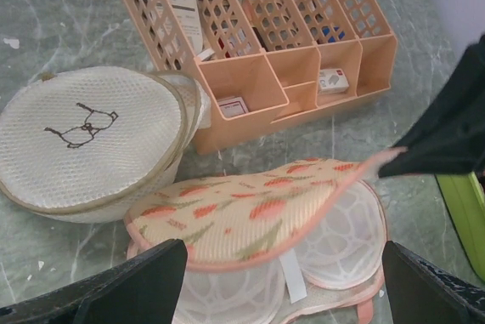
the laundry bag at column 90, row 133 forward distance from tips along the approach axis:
15.9 cm
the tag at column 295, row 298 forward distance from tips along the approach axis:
9.7 cm
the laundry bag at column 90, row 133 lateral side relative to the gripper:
left
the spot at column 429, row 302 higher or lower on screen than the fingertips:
lower
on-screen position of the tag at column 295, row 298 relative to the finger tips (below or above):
below
